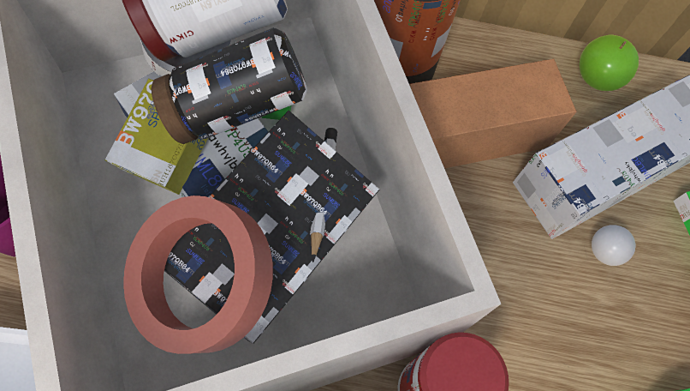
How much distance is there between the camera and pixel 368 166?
2.080ft

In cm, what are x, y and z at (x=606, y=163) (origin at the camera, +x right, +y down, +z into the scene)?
(24.6, -3.0, 58.7)

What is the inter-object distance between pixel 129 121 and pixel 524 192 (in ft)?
1.270

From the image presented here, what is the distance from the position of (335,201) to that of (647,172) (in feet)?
0.995

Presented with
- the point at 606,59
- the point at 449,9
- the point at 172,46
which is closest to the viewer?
the point at 172,46

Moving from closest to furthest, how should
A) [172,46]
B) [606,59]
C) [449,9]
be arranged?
[172,46] < [449,9] < [606,59]

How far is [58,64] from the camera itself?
0.649 m

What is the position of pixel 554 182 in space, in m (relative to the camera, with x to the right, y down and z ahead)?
(0.194, -0.012, 0.580)

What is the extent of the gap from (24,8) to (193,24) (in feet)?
0.625

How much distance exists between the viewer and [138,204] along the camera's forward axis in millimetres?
612

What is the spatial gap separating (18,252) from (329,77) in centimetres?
37.0

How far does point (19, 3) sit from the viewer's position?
0.560 meters

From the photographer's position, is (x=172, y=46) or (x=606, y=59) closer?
(x=172, y=46)

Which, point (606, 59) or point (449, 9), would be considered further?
point (606, 59)

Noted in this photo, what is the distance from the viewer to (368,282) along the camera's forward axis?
0.598 meters

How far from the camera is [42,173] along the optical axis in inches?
18.96

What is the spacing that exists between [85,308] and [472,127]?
1.208ft

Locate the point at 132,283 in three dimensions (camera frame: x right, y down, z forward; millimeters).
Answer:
(-149, 62, 441)

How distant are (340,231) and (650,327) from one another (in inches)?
12.97

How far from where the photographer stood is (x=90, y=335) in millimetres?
486

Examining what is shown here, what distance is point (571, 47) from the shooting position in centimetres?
72.3

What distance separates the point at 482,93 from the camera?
23.56 inches
